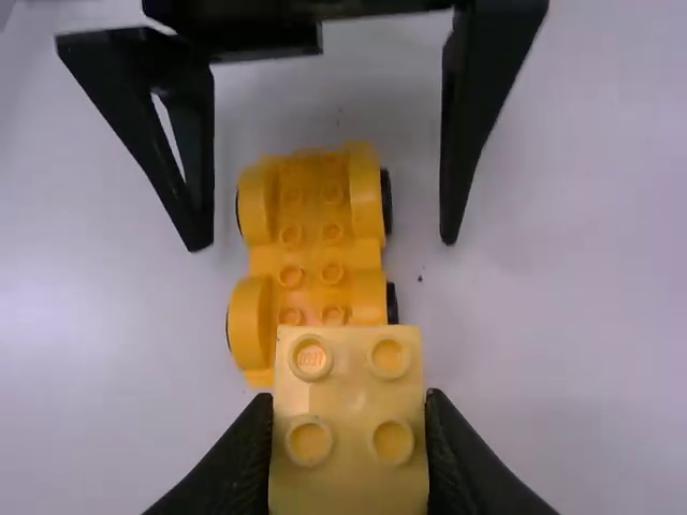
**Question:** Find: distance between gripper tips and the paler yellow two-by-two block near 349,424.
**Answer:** 0.9 centimetres, roughly.

